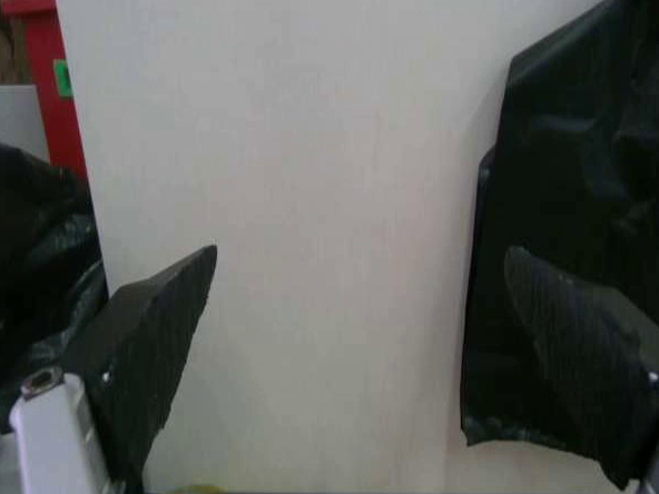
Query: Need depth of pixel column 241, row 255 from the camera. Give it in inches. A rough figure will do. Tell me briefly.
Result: 17 inches.
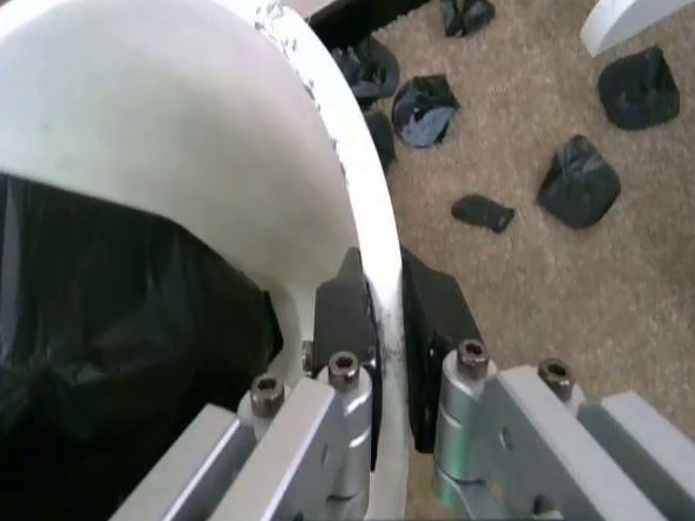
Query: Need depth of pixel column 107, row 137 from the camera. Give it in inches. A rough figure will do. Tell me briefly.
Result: 7 inches.
